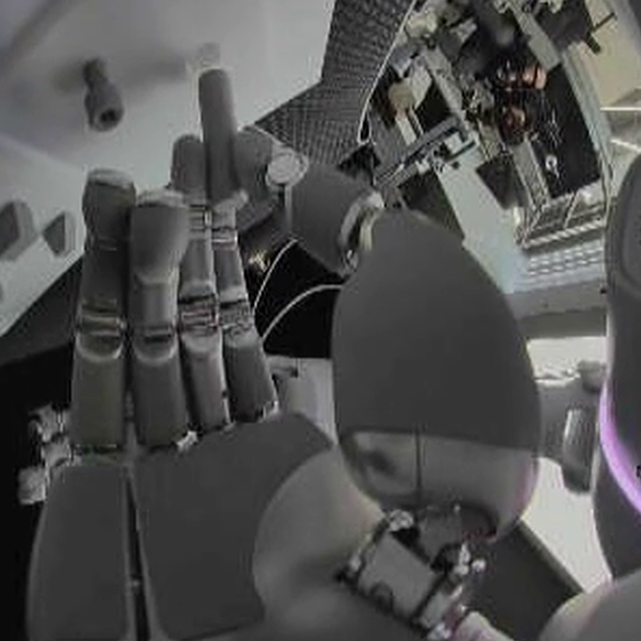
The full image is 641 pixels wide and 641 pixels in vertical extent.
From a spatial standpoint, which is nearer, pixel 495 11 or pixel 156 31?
pixel 156 31

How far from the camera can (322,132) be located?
33.4 centimetres

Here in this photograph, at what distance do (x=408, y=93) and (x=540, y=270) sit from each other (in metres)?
2.74

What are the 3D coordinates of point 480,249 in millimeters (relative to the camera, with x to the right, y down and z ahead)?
(1763, -553, 2904)

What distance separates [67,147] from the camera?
8.8cm

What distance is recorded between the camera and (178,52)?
89 mm

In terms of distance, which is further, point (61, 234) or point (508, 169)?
point (508, 169)

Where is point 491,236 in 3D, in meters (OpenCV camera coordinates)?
(1.896, -0.658, 2.863)

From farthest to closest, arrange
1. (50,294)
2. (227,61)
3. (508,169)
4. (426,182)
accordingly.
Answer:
1. (508,169)
2. (426,182)
3. (50,294)
4. (227,61)

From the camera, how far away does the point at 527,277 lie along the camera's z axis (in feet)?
9.65

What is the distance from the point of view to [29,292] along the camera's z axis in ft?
0.58

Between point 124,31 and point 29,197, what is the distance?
0.303 ft

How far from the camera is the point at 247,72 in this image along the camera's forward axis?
0.14 meters

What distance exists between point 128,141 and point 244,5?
0.278ft

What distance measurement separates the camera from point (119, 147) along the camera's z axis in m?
0.12

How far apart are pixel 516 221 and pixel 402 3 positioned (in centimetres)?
349.1

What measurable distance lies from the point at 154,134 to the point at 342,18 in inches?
5.32

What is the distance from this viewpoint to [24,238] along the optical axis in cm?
8.8

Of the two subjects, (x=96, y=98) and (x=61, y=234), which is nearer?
(x=96, y=98)

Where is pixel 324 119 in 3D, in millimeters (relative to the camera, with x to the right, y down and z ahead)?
(9, -181, 296)

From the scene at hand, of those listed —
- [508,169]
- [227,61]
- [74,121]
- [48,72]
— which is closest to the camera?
[48,72]

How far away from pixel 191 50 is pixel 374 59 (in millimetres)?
206

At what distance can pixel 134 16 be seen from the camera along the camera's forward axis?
6.0cm
